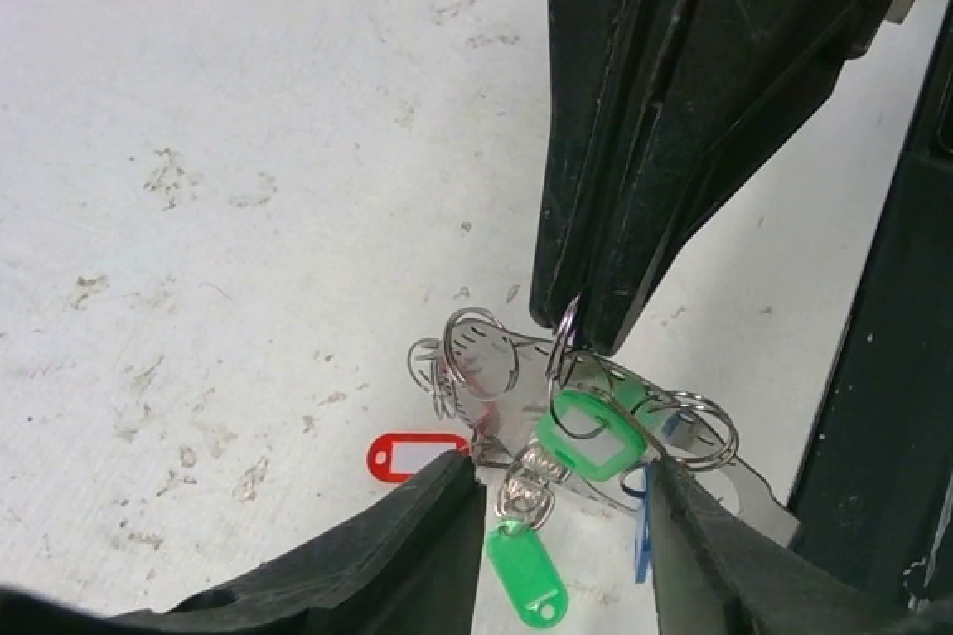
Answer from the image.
With y measured upward from the image's bottom edge, is the y of the green tag at (517, 554) less than the y of the red tag at (405, 450)?
Yes
If a rail moved the gripper sideways until it reached the red tag at (405, 450), would it carry the gripper right or left in the camera image?
Left
A graduated filter darkens the photo progressively toward its top edge. Which of the green tag at (517, 554) or the red tag at (405, 450) gets darkened more?
The red tag
